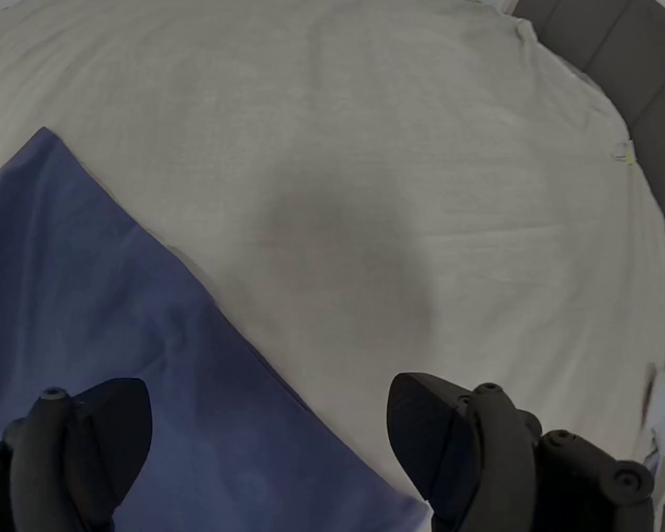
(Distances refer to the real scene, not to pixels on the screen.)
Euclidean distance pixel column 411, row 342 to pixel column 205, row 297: 103mm
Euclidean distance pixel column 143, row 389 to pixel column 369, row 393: 98mm
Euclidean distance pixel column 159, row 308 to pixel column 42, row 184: 124mm
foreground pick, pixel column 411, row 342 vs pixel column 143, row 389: Pixel column 143, row 389
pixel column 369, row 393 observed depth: 134mm
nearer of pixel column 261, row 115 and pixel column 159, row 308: Pixel column 159, row 308
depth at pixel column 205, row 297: 127mm
